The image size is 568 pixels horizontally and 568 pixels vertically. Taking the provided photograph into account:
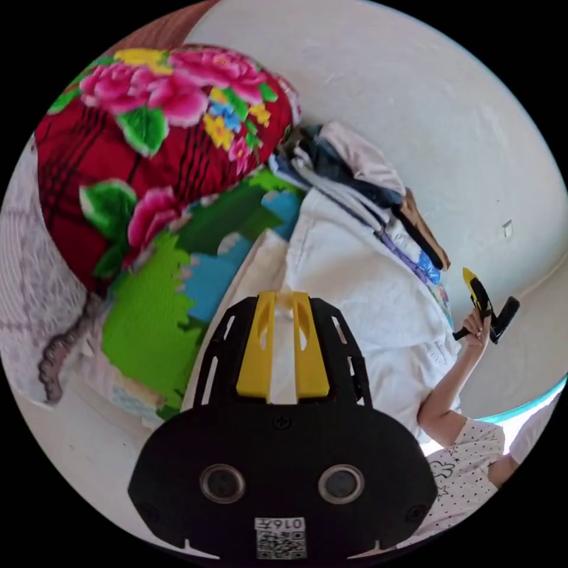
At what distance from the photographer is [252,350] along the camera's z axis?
7.7 centimetres

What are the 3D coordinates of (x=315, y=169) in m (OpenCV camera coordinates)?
(0.092, -0.387, 0.450)

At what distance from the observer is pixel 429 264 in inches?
26.24

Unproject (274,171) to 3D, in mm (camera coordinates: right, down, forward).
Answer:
(-43, -422, 504)

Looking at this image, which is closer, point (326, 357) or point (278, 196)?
point (326, 357)

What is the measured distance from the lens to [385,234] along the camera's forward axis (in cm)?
67.0

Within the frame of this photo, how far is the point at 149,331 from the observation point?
0.623ft

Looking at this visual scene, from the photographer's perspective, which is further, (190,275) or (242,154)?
(242,154)

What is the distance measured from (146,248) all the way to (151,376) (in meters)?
0.203

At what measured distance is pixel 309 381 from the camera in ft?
0.213

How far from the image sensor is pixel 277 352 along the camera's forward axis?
25.2cm

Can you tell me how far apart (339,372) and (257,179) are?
55.4 centimetres

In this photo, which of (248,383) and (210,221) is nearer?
(248,383)

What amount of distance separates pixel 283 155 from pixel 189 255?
0.483 metres

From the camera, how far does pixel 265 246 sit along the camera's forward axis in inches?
11.99

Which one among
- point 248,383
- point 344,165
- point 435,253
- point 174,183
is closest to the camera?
point 248,383

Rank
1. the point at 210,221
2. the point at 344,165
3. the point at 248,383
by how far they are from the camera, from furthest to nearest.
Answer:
the point at 344,165 → the point at 210,221 → the point at 248,383

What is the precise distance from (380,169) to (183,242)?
66.1 cm

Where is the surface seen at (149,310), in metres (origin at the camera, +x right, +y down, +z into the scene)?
(-0.204, 0.030, 0.198)

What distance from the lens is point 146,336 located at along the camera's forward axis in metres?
0.185

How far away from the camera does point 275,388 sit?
230 millimetres

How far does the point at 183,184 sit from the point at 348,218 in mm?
520

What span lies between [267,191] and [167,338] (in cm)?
45.1
